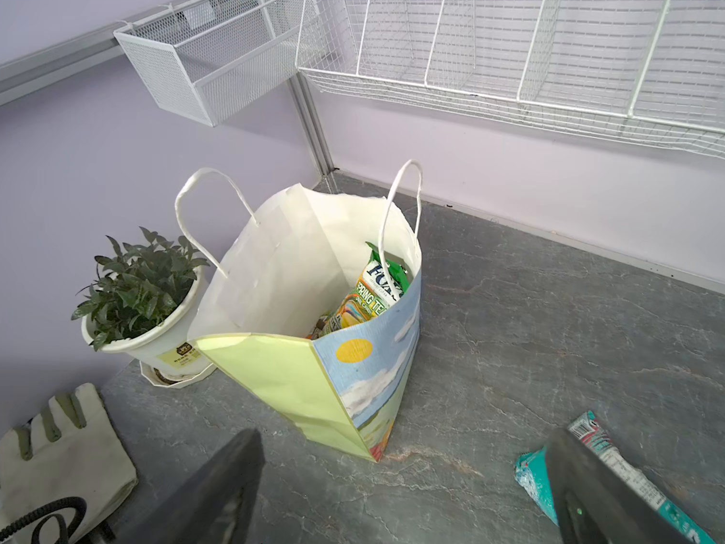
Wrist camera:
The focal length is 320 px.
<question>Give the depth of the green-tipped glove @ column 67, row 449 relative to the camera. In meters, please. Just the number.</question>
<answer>0.556</answer>
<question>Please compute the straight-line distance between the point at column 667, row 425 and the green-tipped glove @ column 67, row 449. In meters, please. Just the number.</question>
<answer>0.850</answer>
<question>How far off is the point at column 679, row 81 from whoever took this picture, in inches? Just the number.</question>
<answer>13.6</answer>
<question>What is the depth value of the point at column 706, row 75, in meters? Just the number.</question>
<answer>0.325</answer>
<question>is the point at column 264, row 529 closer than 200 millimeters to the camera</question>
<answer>No.</answer>
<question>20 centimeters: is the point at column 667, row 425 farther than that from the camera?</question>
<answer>Yes.</answer>
